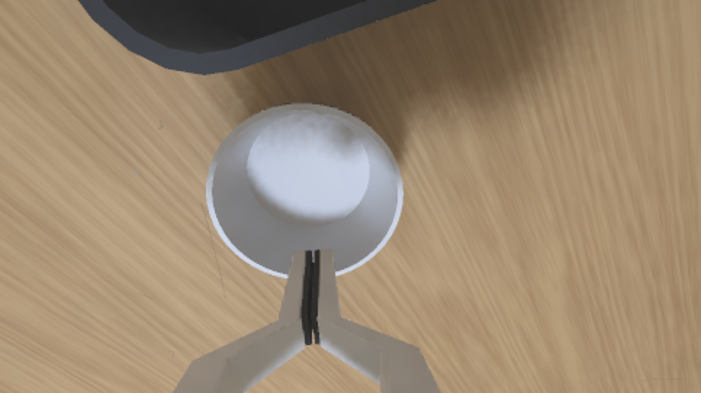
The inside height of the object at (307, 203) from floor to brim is 1.3 inches.
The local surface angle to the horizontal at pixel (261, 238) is 77°.
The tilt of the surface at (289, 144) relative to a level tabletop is 0°.
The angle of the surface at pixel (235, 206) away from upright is 13°.
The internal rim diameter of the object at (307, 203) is 3.0 inches.
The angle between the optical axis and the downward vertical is 26°.
